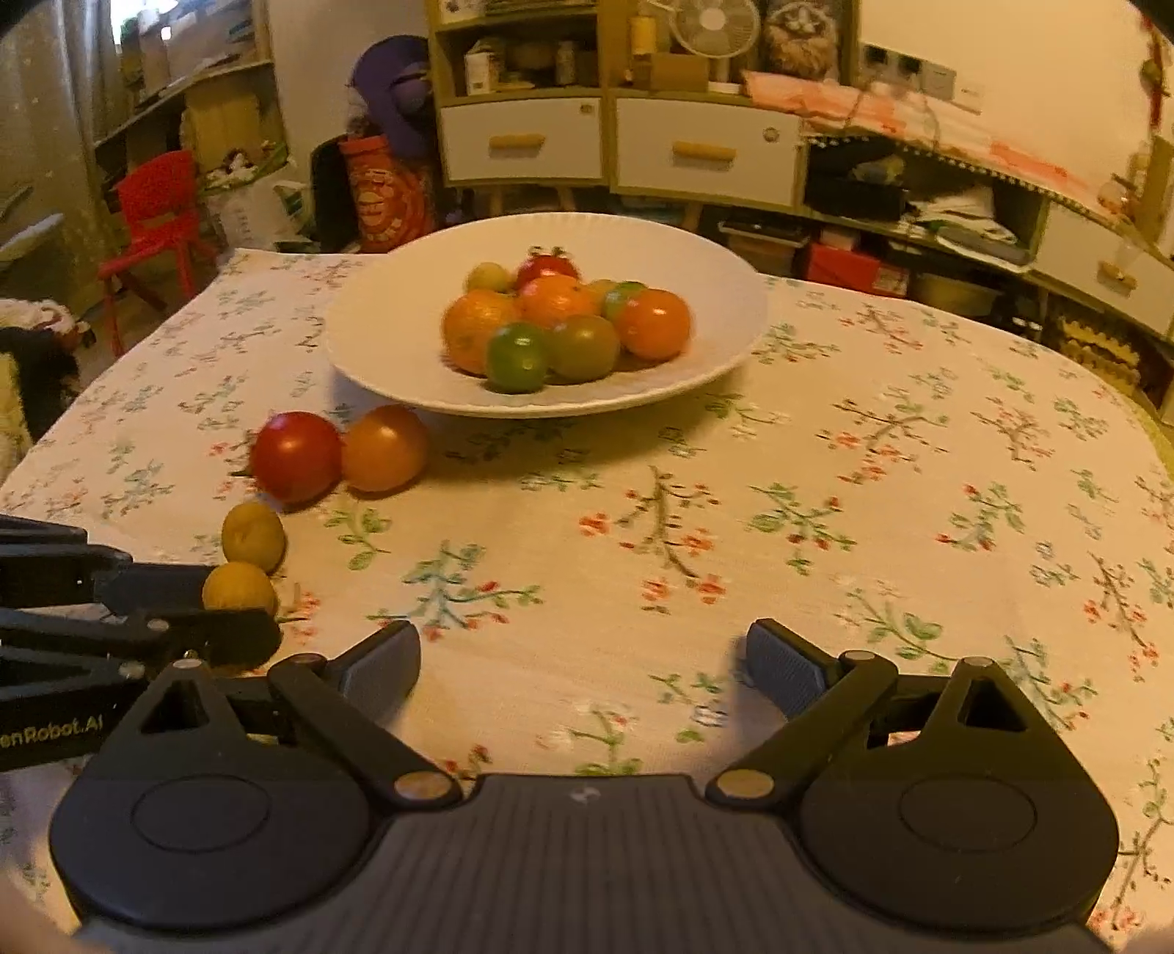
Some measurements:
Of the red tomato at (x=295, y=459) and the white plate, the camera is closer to the red tomato.
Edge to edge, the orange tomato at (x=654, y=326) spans 3 centimetres.
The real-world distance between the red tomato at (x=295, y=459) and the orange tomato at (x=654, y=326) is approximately 15 centimetres.
